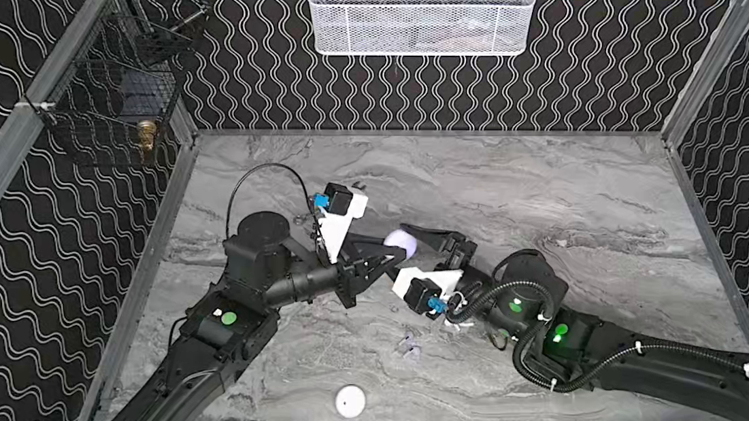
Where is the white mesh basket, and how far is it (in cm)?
(464, 18), 96.5 cm
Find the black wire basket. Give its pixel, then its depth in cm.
(118, 88), 93.1 cm
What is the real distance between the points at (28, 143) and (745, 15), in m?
1.239
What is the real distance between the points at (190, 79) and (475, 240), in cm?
73.4
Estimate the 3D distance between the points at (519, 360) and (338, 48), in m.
0.612
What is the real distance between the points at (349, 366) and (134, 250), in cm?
52.1
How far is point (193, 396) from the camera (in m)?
0.491
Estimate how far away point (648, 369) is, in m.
0.517
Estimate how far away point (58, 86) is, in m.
0.750
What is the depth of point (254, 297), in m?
0.567
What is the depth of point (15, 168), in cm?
67.4
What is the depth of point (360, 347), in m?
0.903
